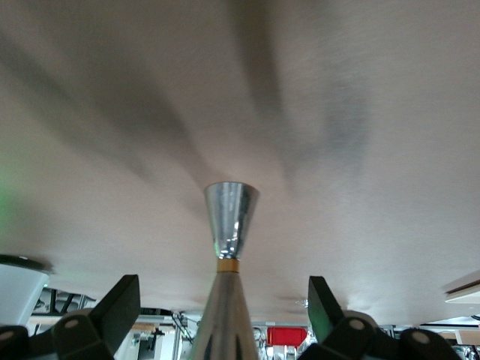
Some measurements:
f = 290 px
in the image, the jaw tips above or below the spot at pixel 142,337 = above
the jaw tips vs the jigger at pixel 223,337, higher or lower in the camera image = higher
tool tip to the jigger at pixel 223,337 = 2.3 centimetres
